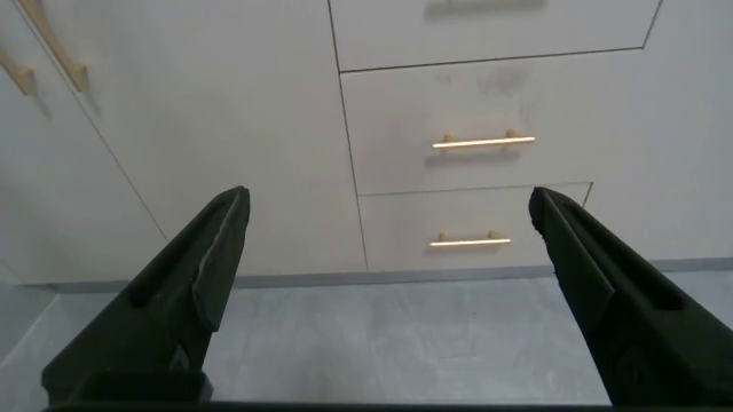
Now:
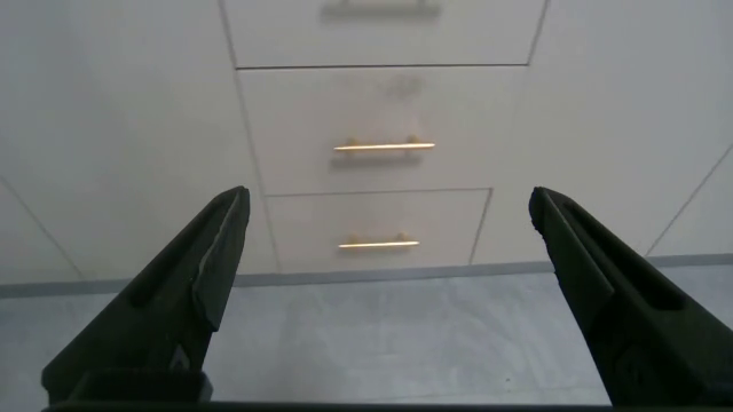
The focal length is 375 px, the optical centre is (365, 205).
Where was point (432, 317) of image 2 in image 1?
[522, 318]
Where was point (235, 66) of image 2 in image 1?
[339, 71]
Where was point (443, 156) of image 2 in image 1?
[542, 149]
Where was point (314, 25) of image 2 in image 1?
[418, 24]
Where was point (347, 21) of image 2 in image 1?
[452, 17]
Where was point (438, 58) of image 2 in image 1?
[543, 49]
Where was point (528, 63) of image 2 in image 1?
[643, 46]
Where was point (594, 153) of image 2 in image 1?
[716, 140]
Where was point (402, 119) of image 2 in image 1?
[502, 113]
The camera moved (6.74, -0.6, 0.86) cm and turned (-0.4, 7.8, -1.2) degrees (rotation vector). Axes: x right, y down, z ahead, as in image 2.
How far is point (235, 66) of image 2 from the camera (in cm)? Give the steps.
Match in image 1: (339, 71)
Lens distortion: small
With the camera's turn undone = (339, 71) rotated by (0.4, -7.8, 1.2) degrees = (290, 64)
Shift in x = 290 − 235 = 55 px
Pixels from centre = 290 − 365 = -75 px
Depth = (focal length × move right − pixels from centre × move ahead) / shift = (375 × 6.74 − (-75) × 0.86) / 55 = (2527.5 − (-64.5)) / 55 = 2592 / 55 = 47.1 cm
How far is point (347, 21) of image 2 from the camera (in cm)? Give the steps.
Match in image 1: (452, 17)
Lens distortion: small
With the camera's turn undone = (452, 17) rotated by (0.4, -7.8, 1.2) degrees = (404, 19)
Shift in x = 404 − 347 = 57 px
Pixels from centre = 404 − 365 = 39 px
Depth = (focal length × move right − pixels from centre × move ahead) / shift = (375 × 6.74 − 39 × 0.86) / 57 = (2527.5 − 33.54) / 57 = 2493.96 / 57 = 43.8 cm
